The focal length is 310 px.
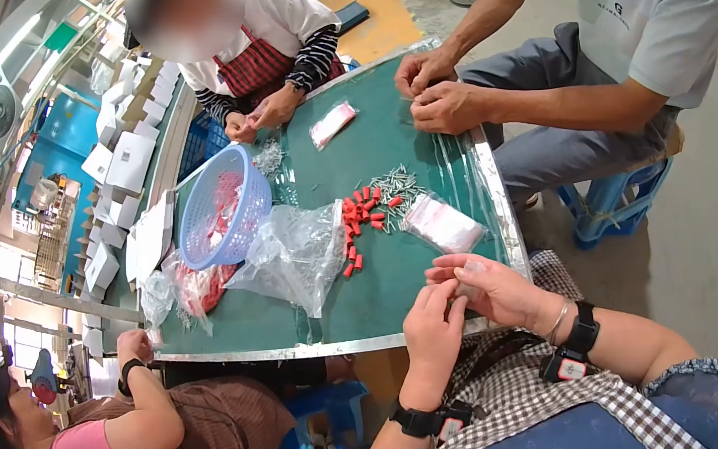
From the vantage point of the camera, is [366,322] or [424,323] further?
[366,322]

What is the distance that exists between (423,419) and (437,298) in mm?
157

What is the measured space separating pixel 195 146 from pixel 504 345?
7.535 ft

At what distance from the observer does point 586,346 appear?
0.870 feet

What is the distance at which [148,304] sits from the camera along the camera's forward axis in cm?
72.7

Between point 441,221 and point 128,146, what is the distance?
58.16 inches

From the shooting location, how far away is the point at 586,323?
26.9 cm

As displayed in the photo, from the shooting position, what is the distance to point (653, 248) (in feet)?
2.44

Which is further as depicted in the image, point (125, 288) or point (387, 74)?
point (125, 288)

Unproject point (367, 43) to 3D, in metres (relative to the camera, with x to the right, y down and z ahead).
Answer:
(0.033, -1.174, 1.755)

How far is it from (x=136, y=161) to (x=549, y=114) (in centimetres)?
155.8

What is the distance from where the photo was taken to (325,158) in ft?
2.06

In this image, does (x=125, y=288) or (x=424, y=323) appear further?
(x=125, y=288)

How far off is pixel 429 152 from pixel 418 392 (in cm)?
37.4

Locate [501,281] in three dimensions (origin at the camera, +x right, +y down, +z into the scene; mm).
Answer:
(167, 66, 333)

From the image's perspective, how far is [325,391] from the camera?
99.3cm

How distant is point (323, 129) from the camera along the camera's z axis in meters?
0.63

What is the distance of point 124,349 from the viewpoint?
51.7 cm

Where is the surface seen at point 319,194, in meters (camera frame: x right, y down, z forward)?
(-0.079, -0.059, 0.605)

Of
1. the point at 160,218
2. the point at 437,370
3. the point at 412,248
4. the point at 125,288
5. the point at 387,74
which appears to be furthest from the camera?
the point at 125,288

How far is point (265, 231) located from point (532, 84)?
26.18 inches

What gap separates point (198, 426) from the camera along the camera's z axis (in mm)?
544

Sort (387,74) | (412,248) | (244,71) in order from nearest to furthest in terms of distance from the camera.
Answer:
(412,248)
(387,74)
(244,71)
